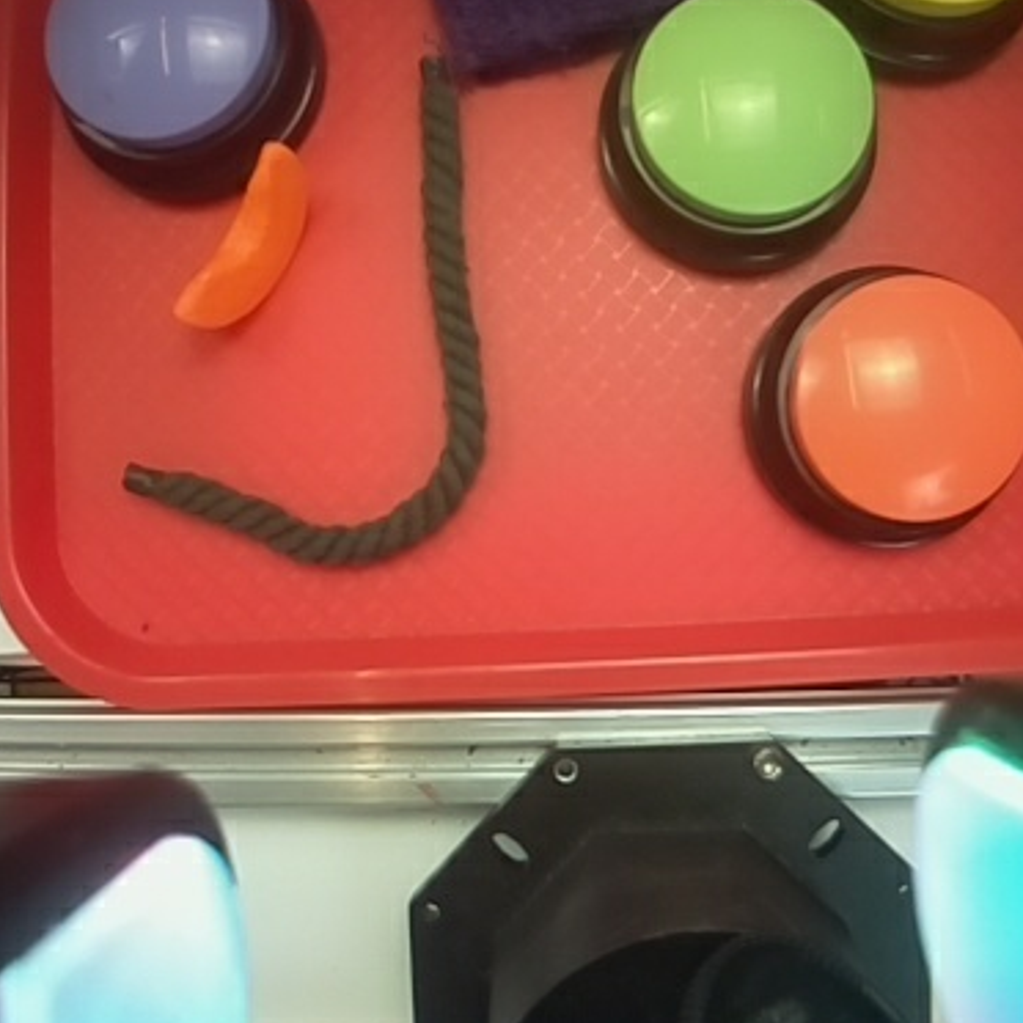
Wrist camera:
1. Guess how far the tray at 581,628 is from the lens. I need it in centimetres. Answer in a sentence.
From where the picture was taken, the tray at 581,628 is about 28.3 centimetres away.
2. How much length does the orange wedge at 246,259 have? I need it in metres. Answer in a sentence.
The longest side of the orange wedge at 246,259 is approximately 0.057 metres.
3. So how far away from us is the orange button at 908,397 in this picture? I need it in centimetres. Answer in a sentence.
The range from the camera to the orange button at 908,397 is 25.4 centimetres.
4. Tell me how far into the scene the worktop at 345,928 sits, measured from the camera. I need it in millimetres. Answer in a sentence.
The range from the camera to the worktop at 345,928 is 272 millimetres.
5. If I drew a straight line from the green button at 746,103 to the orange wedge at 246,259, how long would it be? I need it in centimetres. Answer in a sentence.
The Euclidean distance from the green button at 746,103 to the orange wedge at 246,259 measures 15.1 centimetres.
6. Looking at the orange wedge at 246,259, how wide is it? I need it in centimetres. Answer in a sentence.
The real width of the orange wedge at 246,259 is roughly 2.1 centimetres.
